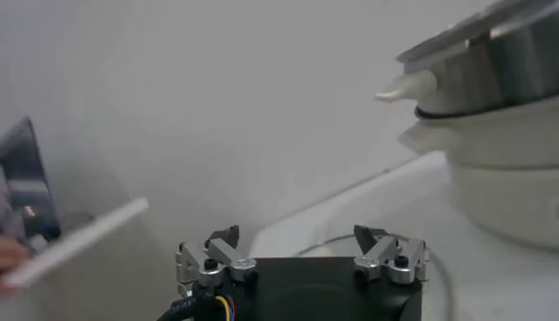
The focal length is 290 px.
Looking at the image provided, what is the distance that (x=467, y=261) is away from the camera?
0.979 ft

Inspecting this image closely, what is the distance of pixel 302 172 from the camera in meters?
0.653

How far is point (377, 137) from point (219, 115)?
13.77 inches

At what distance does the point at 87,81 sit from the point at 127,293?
0.555 meters

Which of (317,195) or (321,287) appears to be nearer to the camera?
(321,287)

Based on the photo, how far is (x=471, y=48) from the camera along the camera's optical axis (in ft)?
0.730

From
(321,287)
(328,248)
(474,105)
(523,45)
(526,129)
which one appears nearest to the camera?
(321,287)

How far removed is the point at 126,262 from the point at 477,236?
0.783 metres

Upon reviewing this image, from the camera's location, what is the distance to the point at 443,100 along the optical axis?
275 mm

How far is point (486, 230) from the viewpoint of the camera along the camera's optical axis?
0.324 metres

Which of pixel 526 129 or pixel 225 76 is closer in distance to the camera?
pixel 526 129

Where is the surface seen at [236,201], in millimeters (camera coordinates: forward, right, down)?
(683, -109, 92)

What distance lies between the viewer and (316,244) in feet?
1.591

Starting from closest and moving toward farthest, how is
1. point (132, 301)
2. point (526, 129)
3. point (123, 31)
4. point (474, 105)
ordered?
point (526, 129) → point (474, 105) → point (123, 31) → point (132, 301)

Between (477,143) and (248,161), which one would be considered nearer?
(477,143)

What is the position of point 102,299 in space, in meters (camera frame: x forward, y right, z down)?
(0.785, -0.497, 0.377)

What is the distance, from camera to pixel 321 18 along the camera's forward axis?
22.62 inches

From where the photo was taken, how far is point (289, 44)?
0.590 m

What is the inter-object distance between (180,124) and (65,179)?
33.7cm

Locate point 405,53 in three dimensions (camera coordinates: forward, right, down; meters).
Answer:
(0.290, 0.125, -0.111)

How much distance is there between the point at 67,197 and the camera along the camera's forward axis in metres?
0.717

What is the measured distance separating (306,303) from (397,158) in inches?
22.00

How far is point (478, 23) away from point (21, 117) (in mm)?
898
